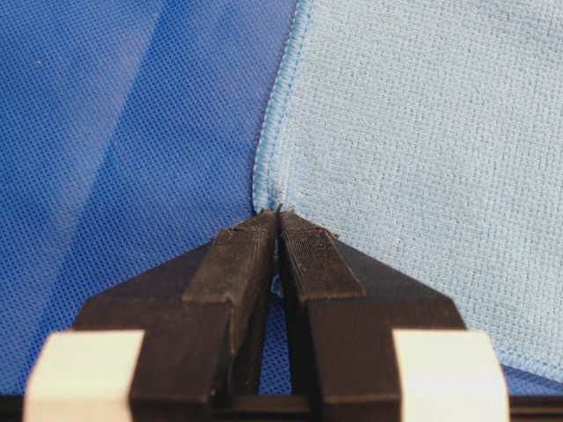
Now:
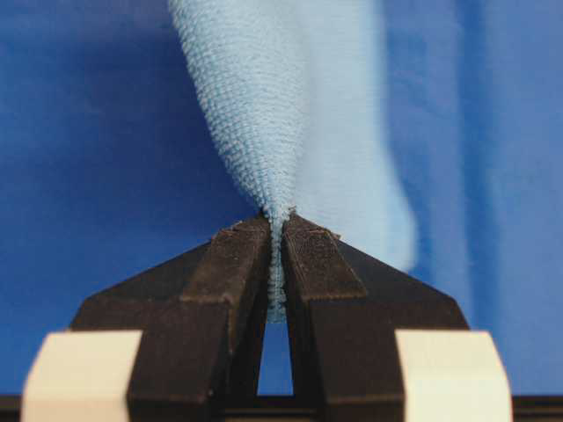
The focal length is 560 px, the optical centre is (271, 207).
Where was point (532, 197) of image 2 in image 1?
out of view
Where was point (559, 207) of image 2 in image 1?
out of view
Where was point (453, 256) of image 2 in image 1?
out of view
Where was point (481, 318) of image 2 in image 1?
out of view
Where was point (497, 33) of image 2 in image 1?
out of view
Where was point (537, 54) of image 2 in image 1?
out of view
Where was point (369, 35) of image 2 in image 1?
out of view
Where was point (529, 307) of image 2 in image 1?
out of view
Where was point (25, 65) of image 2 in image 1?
out of view
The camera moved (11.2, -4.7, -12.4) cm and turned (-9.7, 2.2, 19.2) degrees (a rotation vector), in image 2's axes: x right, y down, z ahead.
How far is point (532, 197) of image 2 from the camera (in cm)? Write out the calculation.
Match in image 1: out of view, so can't triangulate
Estimated depth: about 29.3 cm
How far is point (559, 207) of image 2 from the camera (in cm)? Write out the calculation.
Match in image 1: out of view, so can't triangulate
Estimated depth: about 29.3 cm
